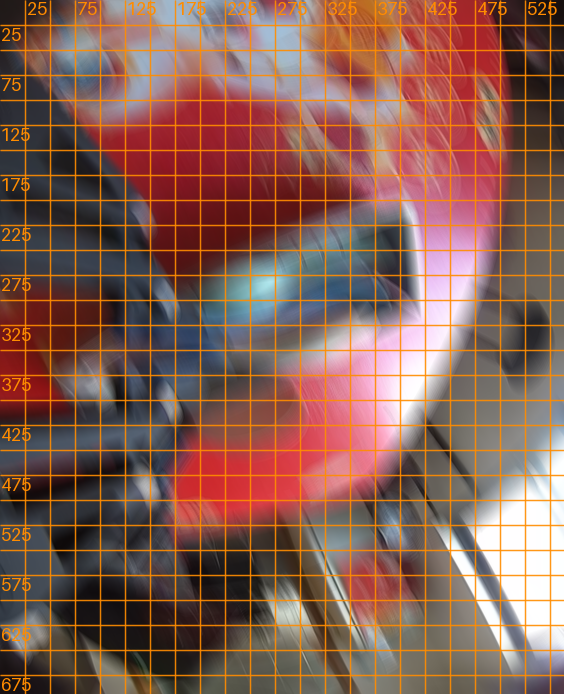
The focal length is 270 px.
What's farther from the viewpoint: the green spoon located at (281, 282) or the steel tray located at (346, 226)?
green spoon
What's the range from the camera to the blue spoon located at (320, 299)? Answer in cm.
19.5
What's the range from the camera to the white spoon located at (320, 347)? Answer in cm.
11.4
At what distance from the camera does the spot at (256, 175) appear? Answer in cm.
15.0
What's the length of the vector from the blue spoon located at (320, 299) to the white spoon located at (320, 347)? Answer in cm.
8.9
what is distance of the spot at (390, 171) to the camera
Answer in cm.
16.8
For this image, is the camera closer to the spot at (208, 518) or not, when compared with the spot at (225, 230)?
No
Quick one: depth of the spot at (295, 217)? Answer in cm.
17.5
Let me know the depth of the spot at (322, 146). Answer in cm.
14.7
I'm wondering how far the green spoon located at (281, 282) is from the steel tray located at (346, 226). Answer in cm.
6.0
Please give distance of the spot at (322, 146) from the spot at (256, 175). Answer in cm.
5.2
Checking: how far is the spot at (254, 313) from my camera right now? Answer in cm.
18.7
